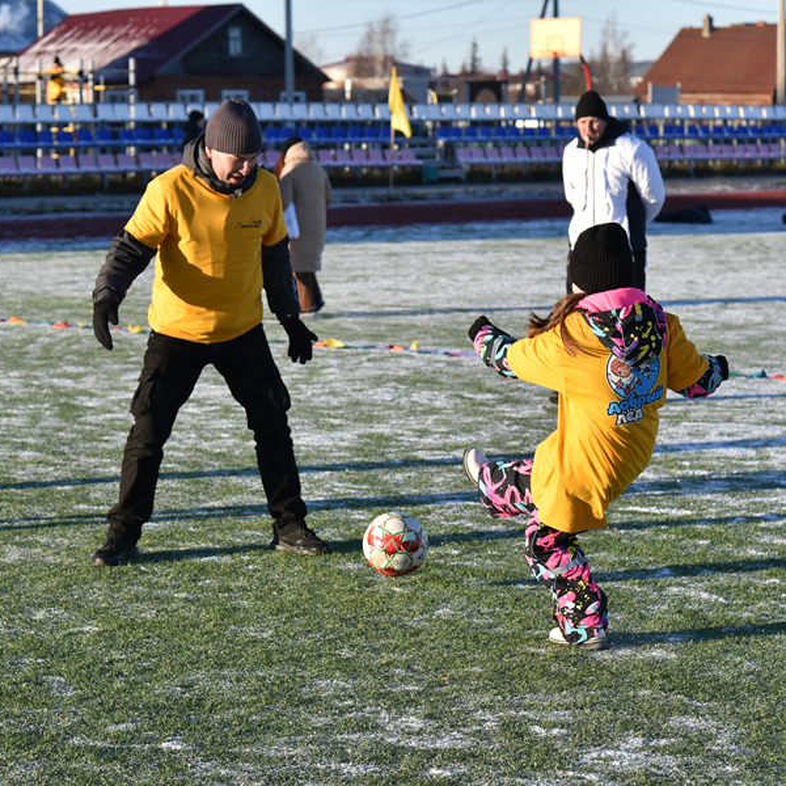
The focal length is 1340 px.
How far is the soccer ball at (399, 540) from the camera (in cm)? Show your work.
Edges: (362, 544), (428, 544)
Physical span ≈ 28.0 cm
Span in the image = 428 − 362 = 66 px
Distance = focal length × physical span ÷ span in the image = 1340 × 28.0 ÷ 66 = 568.5 cm
